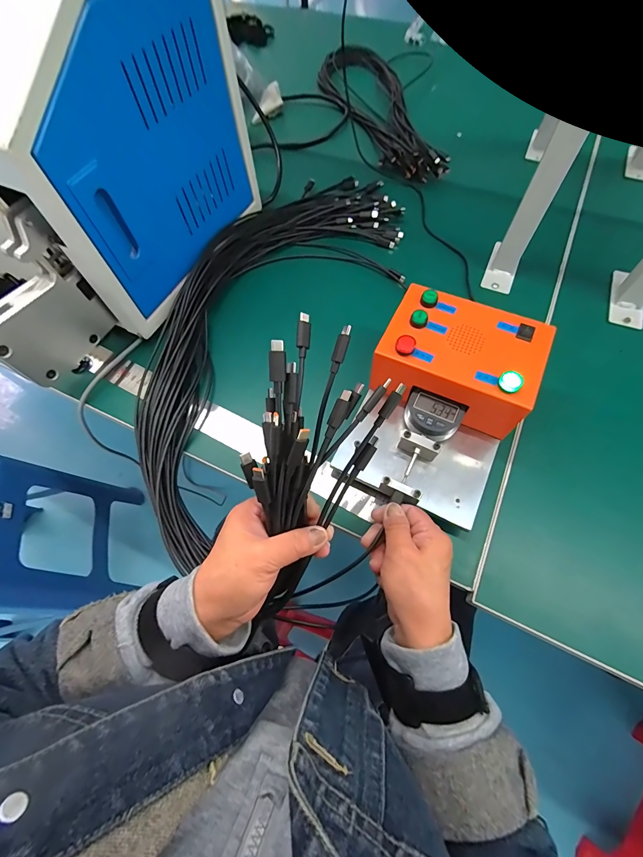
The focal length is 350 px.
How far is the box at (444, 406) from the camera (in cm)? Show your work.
Edges: (479, 303), (411, 504)
True span: about 22.1 cm
Span in the image = sqrt((479 - 411)^2 + (504 - 303)^2) = 212 px
Distance = focal length * true span / span in the image = 350 * 22.1 / 212 = 36.5 cm
